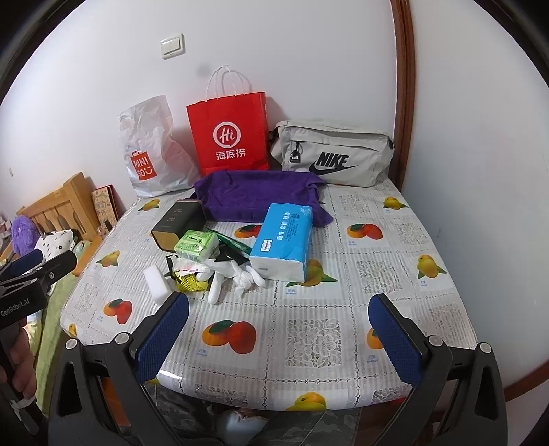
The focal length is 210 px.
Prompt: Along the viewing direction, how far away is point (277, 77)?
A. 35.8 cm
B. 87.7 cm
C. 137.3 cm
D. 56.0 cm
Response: D

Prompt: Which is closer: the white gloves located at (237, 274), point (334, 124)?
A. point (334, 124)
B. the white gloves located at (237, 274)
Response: B

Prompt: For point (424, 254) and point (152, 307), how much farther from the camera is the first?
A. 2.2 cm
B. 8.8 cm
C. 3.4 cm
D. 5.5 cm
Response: D

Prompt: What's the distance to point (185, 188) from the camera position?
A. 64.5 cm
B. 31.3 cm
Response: A

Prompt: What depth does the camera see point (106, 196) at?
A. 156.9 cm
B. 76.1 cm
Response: B

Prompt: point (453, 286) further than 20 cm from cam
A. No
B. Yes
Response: B

